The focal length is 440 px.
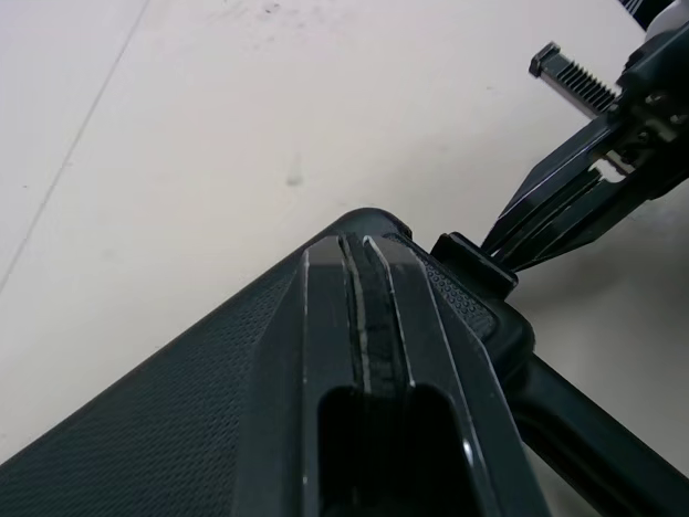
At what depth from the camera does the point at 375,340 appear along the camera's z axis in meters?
0.063

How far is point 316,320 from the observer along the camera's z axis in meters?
0.062

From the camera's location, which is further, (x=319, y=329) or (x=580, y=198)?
(x=580, y=198)

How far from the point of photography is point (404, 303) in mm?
67

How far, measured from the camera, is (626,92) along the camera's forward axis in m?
0.155

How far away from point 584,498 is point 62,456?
0.505 feet

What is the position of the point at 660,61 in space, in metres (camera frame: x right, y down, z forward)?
(0.106, -0.066, 0.143)

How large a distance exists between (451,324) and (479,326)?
1.99 inches

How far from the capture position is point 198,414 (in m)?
0.108

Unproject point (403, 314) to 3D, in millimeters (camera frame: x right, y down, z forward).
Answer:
(9, 8, 65)

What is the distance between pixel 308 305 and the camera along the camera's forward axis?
0.212 feet

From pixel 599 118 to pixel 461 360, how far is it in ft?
0.509

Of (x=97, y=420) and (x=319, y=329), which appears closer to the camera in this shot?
(x=319, y=329)

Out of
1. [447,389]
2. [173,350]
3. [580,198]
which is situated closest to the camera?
[447,389]

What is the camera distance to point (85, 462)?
0.362 feet

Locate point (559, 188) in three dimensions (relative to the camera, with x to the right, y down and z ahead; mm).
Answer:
(82, -27, 165)

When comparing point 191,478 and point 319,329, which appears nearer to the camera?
point 319,329

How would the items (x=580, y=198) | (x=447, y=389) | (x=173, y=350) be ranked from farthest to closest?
1. (x=580, y=198)
2. (x=173, y=350)
3. (x=447, y=389)

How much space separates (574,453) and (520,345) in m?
0.042

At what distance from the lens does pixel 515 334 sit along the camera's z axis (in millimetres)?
119

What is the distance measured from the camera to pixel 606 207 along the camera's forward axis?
0.164 metres

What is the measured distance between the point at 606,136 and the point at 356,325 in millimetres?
152
